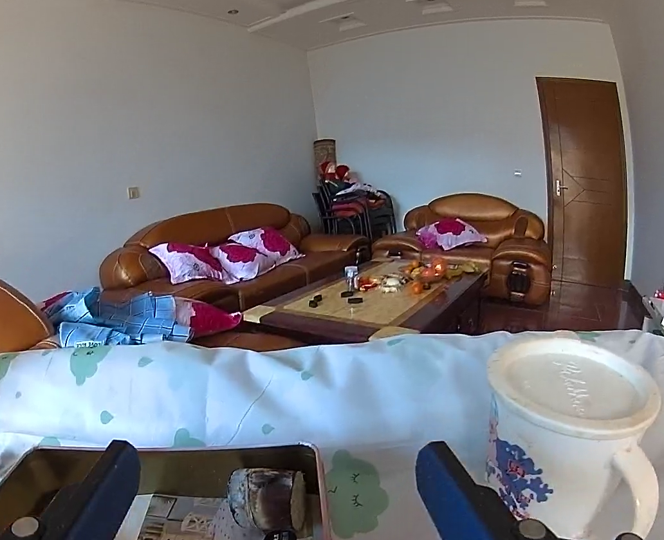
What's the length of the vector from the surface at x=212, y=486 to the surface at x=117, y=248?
approx. 279.8 centimeters
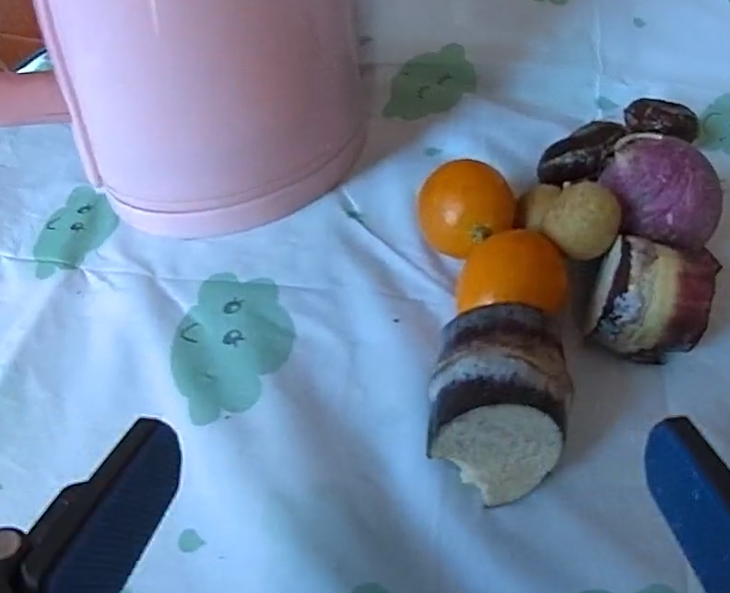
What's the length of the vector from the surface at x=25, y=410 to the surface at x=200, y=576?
approx. 9.5 centimeters
